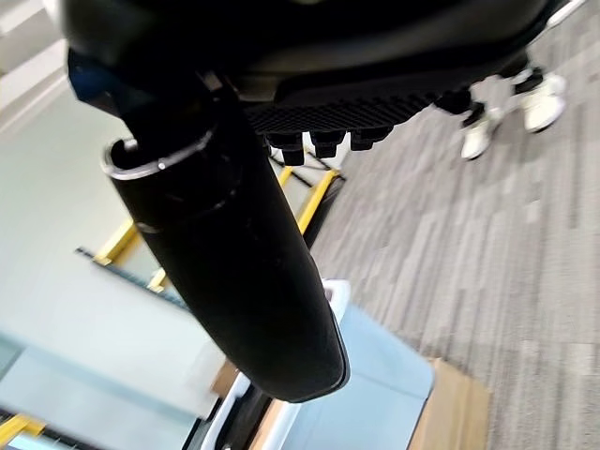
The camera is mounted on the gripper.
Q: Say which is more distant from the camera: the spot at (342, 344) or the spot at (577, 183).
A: the spot at (577, 183)
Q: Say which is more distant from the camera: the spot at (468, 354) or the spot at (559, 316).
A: the spot at (468, 354)
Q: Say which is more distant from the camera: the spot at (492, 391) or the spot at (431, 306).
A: the spot at (431, 306)
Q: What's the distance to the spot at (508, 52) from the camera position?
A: 4.6 cm
